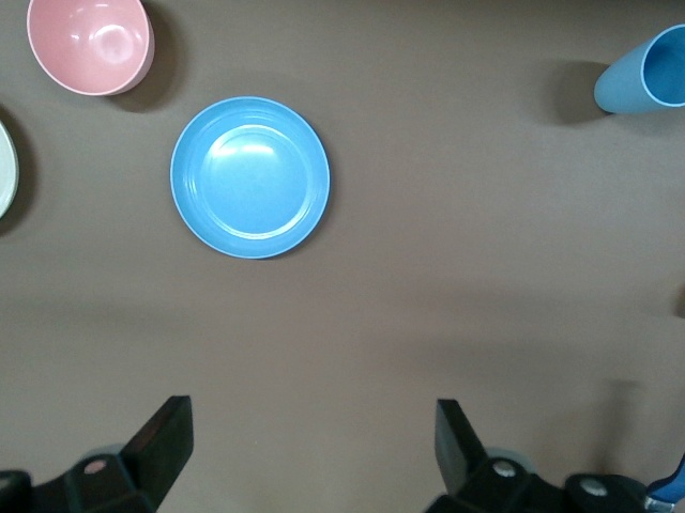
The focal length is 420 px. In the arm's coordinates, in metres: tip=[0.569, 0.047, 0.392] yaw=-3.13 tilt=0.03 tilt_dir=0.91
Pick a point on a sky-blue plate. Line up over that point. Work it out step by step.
Sky-blue plate: at (250, 175)
Spot straight below the gripper: (339, 262)
Gap right in the image: about -0.112 m
Gap up in the image: about 0.114 m
Image right, in the arm's axes = (cos(yaw), sin(yaw)) = (cos(-3.13), sin(-3.13)) = (-1.000, -0.012)
Image up, in the arm's axes = (-sin(yaw), cos(yaw)) = (0.012, -1.000)
Move = gap right * image right + gap up * image up = -0.112 * (-1.000, -0.012) + 0.114 * (0.012, -1.000) = (0.113, -0.113) m
Goal = tip + move = (0.569, 0.047) + (0.113, -0.113) = (0.682, -0.066) m
Distance to move = sqrt(0.113^2 + (-0.113)^2) = 0.160 m
Already lined up (within 0.02 m)? 0.160 >= 0.02, so no
